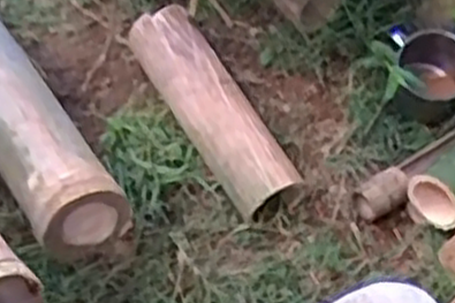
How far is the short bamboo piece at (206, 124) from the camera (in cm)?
83.8
